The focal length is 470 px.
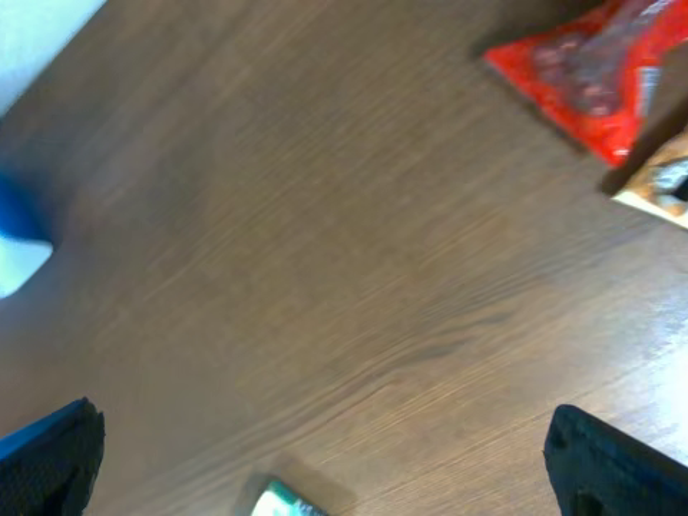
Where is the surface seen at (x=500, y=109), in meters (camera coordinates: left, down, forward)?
(-0.113, -0.107, 0.340)

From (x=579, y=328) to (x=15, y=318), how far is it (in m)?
0.53

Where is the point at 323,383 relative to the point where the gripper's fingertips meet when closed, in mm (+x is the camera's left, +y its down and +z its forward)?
(13, 70, 293)

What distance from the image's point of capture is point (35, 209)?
45.3 centimetres

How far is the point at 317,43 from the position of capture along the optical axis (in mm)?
370

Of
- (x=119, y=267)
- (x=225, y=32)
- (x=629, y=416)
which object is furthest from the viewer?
(x=119, y=267)

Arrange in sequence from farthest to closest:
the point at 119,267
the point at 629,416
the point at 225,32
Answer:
the point at 119,267 > the point at 225,32 > the point at 629,416

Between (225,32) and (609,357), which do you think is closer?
(609,357)

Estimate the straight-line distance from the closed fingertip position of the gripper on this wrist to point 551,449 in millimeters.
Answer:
47

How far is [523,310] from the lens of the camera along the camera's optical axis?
1.133ft

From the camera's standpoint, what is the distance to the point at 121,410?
441mm

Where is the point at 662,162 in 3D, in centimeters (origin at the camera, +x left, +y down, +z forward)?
(-20.3, -6.1, 30.4)

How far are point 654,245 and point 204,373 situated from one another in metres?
0.37

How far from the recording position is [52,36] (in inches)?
16.24

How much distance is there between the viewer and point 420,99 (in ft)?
1.16

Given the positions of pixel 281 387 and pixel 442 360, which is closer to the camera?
pixel 442 360

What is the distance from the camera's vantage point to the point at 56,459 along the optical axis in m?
0.08

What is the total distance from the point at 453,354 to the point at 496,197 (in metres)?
0.12

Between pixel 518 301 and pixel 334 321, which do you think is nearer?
pixel 518 301

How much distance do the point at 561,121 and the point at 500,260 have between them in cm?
10.2

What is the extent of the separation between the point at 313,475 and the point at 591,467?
0.35 m

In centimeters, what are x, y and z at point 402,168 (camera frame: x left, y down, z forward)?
(-4.4, -6.9, 36.0)

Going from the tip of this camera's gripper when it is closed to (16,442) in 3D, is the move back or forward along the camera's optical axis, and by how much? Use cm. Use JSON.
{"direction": "back", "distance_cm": 2.4}

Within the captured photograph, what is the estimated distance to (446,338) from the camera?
0.36 meters

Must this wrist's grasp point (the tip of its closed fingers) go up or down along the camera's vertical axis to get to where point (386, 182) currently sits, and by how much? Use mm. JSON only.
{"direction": "up", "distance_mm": 93}

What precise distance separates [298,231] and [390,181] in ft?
0.28

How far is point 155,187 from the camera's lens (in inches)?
16.35
